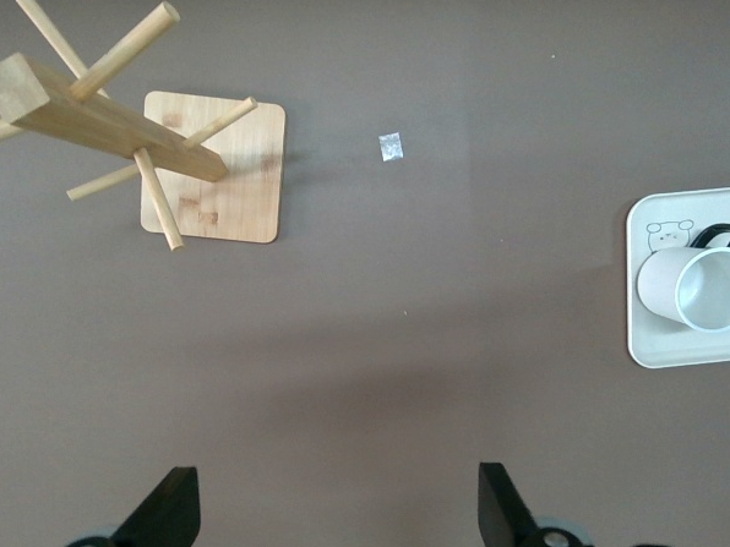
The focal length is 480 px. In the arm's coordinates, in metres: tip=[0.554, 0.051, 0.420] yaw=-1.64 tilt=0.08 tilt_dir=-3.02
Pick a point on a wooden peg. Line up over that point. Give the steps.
Wooden peg: pixel (142, 157)
Where the gripper would land: (357, 289)
Gap right in the image ≈ -0.148 m
Gap up in the image ≈ 0.133 m
Image right, in the arm's axes = (cos(yaw), sin(yaw)) = (cos(-1.64), sin(-1.64)) = (-0.069, -0.998)
Image up, in the arm's axes = (-sin(yaw), cos(yaw)) = (0.998, -0.069)
Move = gap right · image right + gap up · image up = -0.148 · (-0.069, -0.998) + 0.133 · (0.998, -0.069) = (0.143, 0.139) m
Target = tip + move = (0.554, 0.051) + (0.143, 0.139) = (0.697, 0.190) m
Distance to move = √(0.143² + 0.139²) = 0.199 m
Lined up already (within 0.02 m)? 0.199 ≥ 0.02, so no
